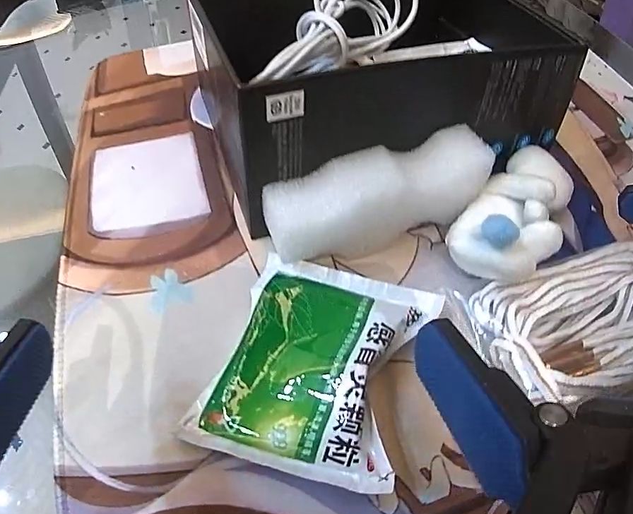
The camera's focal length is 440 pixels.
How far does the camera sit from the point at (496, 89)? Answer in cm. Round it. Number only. 16
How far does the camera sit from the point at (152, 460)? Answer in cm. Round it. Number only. 12
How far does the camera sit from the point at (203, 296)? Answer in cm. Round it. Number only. 16
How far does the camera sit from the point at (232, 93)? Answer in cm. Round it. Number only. 13
